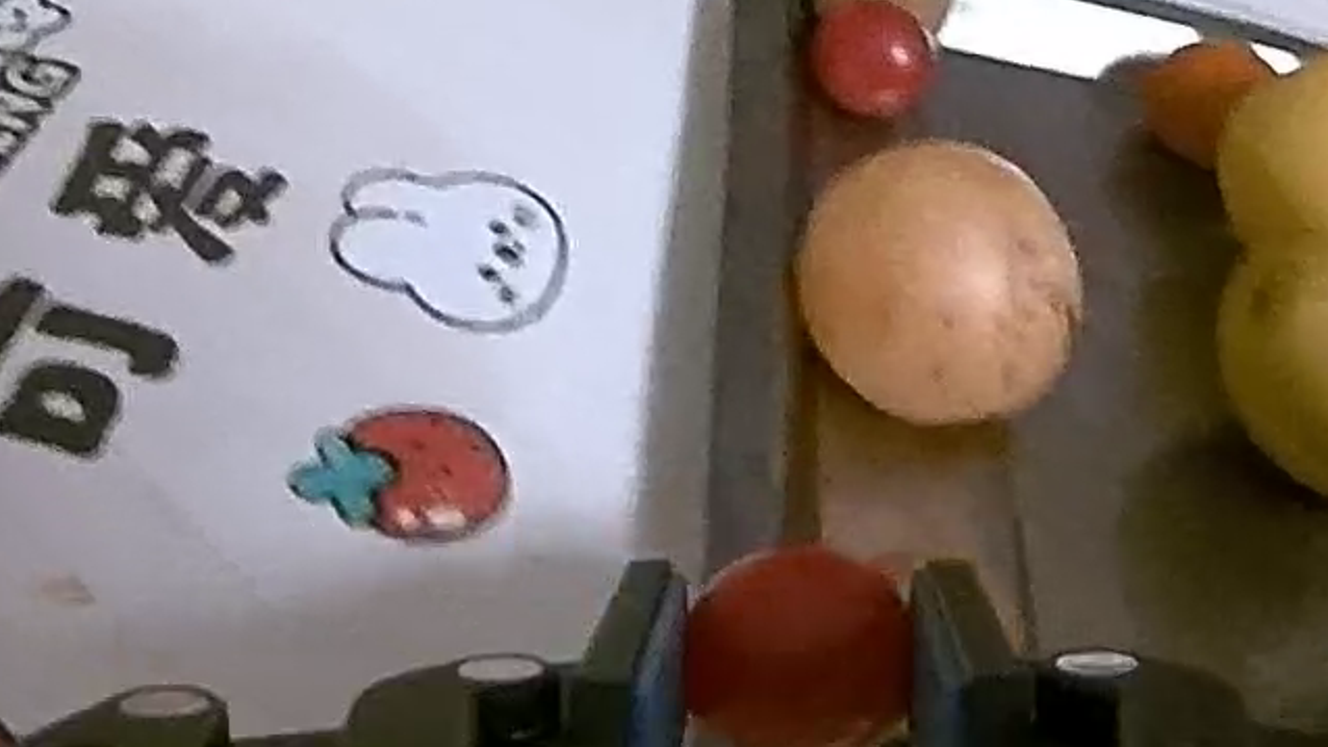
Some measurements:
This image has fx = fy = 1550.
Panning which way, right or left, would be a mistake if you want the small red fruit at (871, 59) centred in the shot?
Left.

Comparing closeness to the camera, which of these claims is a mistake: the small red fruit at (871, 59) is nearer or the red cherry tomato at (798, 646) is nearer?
The small red fruit is nearer.

